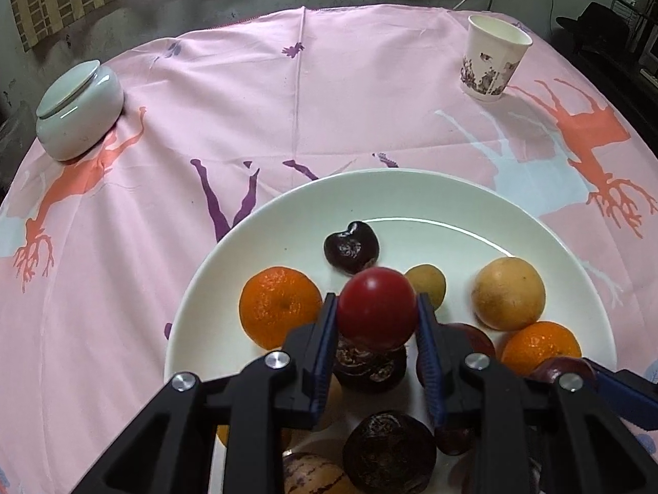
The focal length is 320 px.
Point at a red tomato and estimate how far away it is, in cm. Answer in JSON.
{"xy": [376, 313], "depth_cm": 10.1}
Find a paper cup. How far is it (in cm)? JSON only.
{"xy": [496, 44], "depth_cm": 25.7}
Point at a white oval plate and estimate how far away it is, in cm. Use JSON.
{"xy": [448, 222], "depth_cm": 20.5}
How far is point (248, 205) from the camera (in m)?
0.22
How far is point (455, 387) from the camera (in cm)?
7.2
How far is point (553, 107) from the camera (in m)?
0.31
